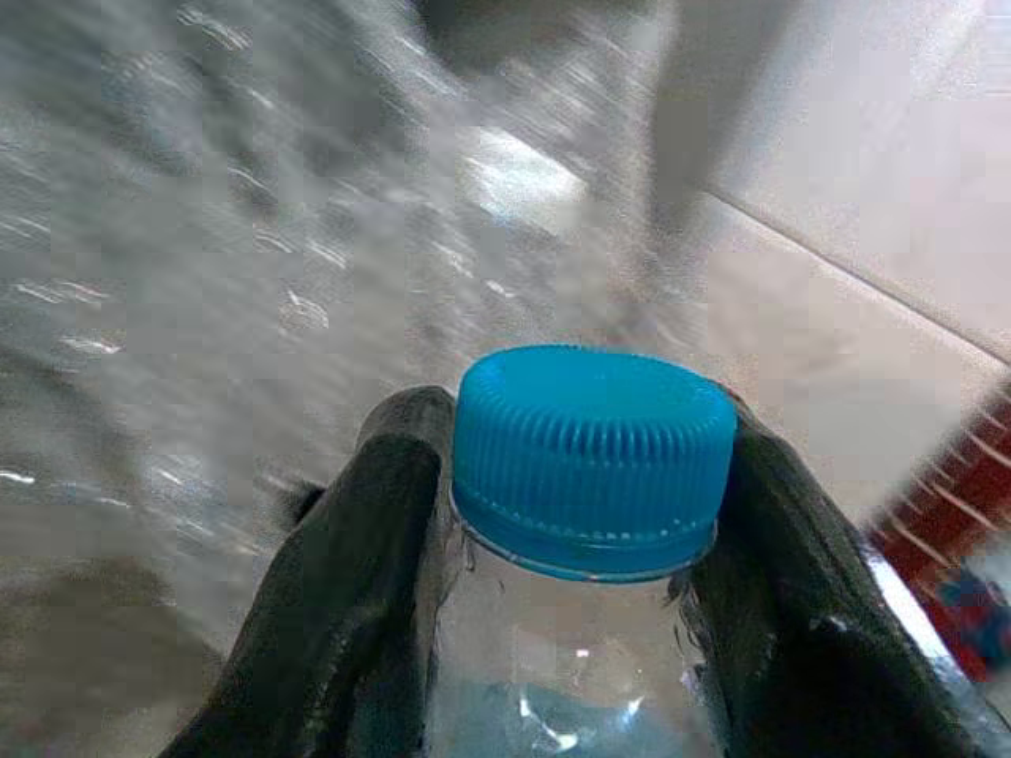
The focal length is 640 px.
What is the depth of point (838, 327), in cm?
51.8
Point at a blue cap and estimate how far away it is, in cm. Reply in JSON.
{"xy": [591, 454], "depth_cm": 6.1}
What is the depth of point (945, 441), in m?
0.484
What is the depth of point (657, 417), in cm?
6.4
